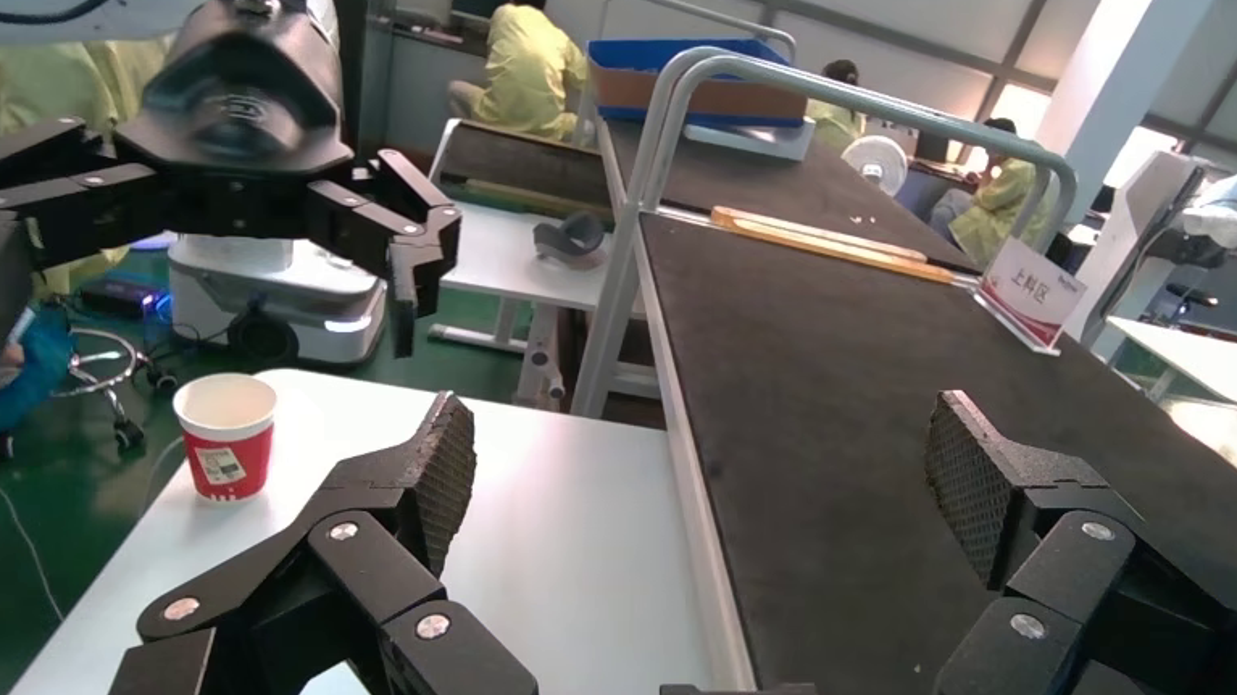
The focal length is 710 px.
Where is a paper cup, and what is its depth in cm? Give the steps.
Pixel: (226, 402)
Edges: (224, 374), (224, 500)
Size in the image = 500 - 374 = 126 px
Actual size ~ 12.5 cm
Distance = focal length * actual size / size in the image = 710 * 12.5 / 126 = 70.4 cm
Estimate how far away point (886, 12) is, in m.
4.330
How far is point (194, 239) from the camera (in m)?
2.061
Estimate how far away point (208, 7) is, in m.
0.308
